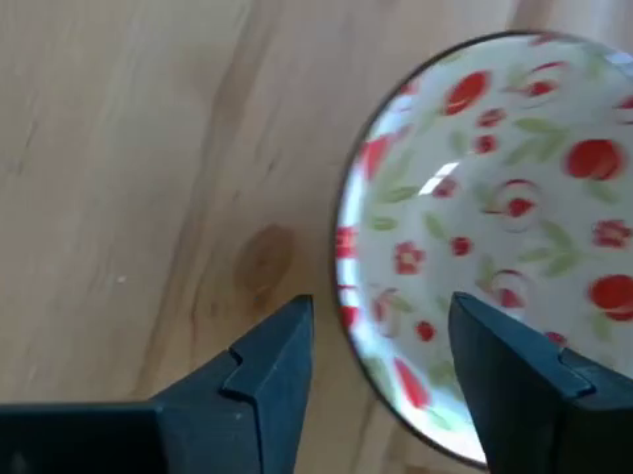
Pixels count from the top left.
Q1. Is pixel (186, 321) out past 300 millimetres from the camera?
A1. no

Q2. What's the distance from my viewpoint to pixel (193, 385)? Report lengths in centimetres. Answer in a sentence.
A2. The estimated depth of pixel (193, 385) from the camera is 6.3 centimetres.

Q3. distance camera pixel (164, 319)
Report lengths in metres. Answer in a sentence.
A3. Seen from the camera, pixel (164, 319) lies at a depth of 0.147 metres.

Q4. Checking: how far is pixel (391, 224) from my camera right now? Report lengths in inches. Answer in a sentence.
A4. Pixel (391, 224) sits 5.8 inches from the camera.

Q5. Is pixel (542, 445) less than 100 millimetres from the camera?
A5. yes

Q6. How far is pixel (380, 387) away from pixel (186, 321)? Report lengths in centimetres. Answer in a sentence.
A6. The Euclidean distance from pixel (380, 387) to pixel (186, 321) measures 7.5 centimetres.

